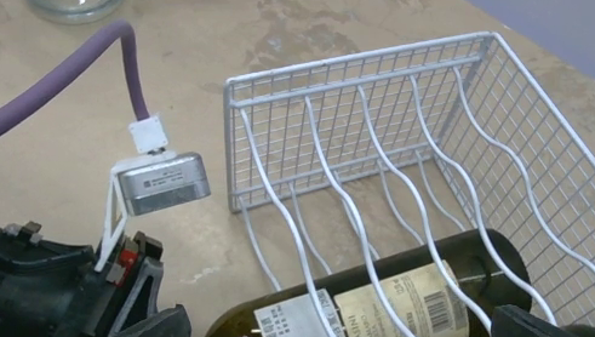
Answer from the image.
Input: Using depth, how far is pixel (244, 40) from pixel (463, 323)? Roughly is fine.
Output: 37 centimetres
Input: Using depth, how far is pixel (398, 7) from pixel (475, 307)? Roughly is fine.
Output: 41 centimetres
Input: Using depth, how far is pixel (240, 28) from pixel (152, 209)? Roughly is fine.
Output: 34 centimetres
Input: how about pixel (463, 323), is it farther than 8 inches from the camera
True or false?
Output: True
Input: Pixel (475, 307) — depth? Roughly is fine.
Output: 31 centimetres
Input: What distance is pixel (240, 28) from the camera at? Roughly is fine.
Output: 57 centimetres
